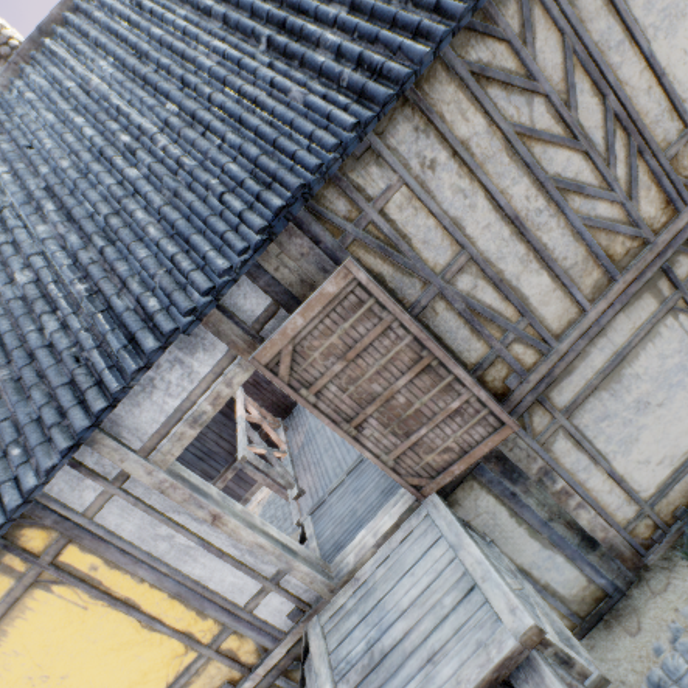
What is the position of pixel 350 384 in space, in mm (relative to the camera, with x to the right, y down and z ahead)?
(65, 358, 4244)

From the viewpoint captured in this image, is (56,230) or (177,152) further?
(56,230)

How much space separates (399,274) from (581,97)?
2.18 meters

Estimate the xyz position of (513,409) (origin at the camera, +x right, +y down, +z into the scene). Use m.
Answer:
(1.69, 0.66, 4.85)

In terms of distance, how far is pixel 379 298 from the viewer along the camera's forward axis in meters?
3.95

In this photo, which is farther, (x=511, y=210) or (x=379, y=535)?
(x=379, y=535)

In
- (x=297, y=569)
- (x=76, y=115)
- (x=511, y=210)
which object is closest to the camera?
(x=511, y=210)

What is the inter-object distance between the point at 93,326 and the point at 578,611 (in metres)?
6.02

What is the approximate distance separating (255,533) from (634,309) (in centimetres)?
432

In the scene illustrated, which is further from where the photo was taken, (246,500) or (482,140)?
(246,500)

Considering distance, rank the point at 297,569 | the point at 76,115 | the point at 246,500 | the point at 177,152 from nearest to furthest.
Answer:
the point at 177,152, the point at 297,569, the point at 76,115, the point at 246,500

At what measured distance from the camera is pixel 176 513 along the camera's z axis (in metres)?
4.43

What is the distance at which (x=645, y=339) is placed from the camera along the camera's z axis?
16.6 ft

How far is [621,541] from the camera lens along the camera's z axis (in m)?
5.59

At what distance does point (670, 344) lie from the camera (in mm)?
5124

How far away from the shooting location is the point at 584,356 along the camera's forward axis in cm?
494

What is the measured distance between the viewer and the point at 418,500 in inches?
191

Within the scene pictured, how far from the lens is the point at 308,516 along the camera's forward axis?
258 inches

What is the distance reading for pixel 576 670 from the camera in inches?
130

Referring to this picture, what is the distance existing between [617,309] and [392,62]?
3.15m

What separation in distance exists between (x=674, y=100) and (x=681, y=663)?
18.1 ft

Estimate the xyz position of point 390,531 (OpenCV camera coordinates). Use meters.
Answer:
(0.48, 1.89, 4.86)

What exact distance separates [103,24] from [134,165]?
2.19 metres
